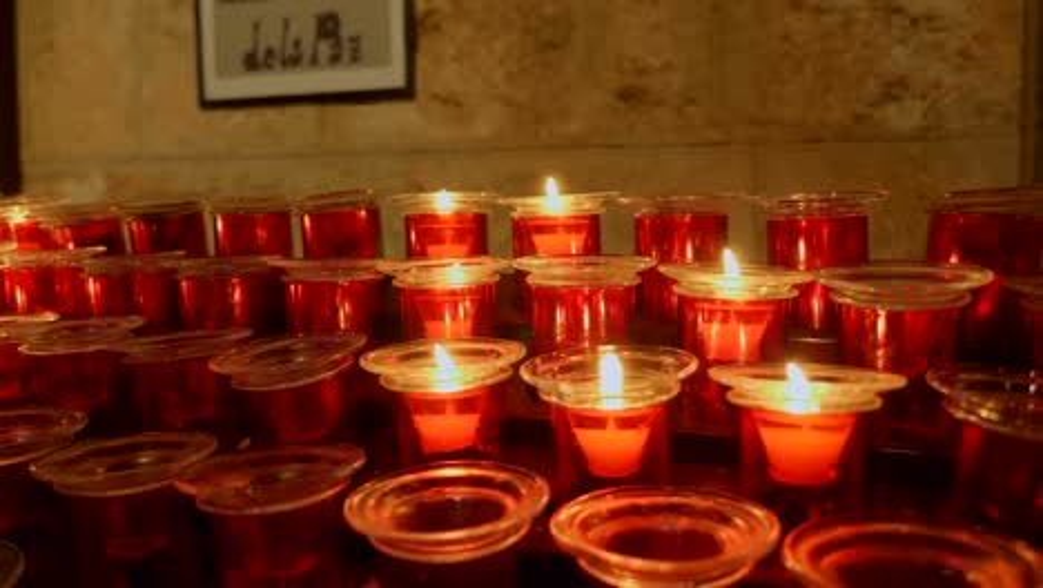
1. From where this photo was taken, how far away is the red glass candle holder near (903, 337)?
a) 37.6 in
b) 20.9 in
b
2. Estimate the distance from the camera to the spot at (683, 446).
a) 37.4 in
b) 61.7 in
c) 101.7 in
d) 22.7 in
d
3. Between the candle holder rim near (453, 537) and the red glass candle holder near (903, 337), what's the distance?
a) 5.0 in
b) 7.2 in
c) 3.5 in
d) 2.5 in
b
4. Need depth of the spot at (324, 377) from the camera.
a) 13.1 in
b) 22.5 in
b
5. Range to the candle holder rim near (453, 537)?
a) 18.0 in
b) 28.1 in
a
6. Distance from camera to the spot at (469, 497): does it exceed 31 in?
a) Yes
b) No
b
7. I'd like the distance from the camera to the spot at (433, 504).
a) 11.0 in
b) 19.8 in
b
